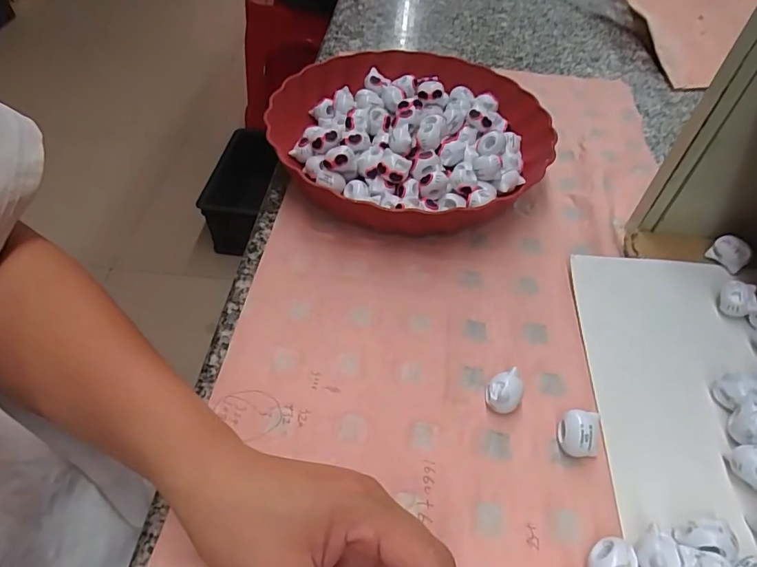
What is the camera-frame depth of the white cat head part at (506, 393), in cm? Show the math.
Edges: (504, 371), (504, 414)
True span across the view ≈ 2.6 cm
Span in pixels = 414 - 371 = 43 px
Focal length ≈ 480 px
Distance from the camera = focal length · true span / span in pixels = 480 · 2.6 / 43 = 29.0 cm
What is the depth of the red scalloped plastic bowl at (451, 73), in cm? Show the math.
Edges: (264, 119), (556, 154)
True span across the view ≈ 27.0 cm
Span in pixels = √((556 - 264)² + (154 - 119)²) = 294 px
Distance from the camera = focal length · true span / span in pixels = 480 · 27.0 / 294 = 44.1 cm
